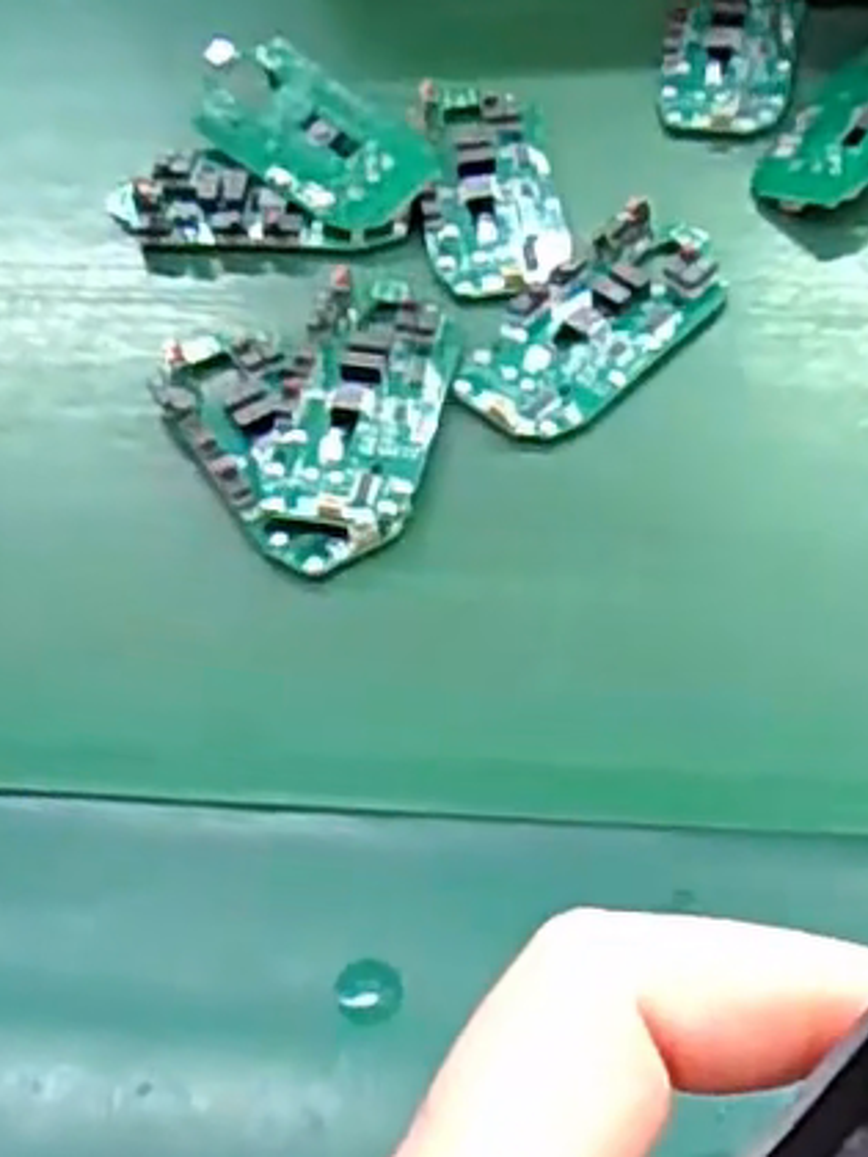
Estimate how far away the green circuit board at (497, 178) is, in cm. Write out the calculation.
Endpoints: (497, 91), (497, 299)
Actual size ≈ 6.8 cm
Size in the image = 299 - 91 = 208 px
Focal length ≈ 1530 px
Depth = focal length * actual size / size in the image = 1530 * 6.8 / 208 = 50.0 cm
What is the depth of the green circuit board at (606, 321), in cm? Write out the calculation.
Endpoints: (487, 422), (705, 232)
Actual size ≈ 8.8 cm
Size in the image = sqrt((705 - 487)^2 + (422 - 232)^2) = 289 px
Depth = focal length * actual size / size in the image = 1530 * 8.8 / 289 = 46.6 cm
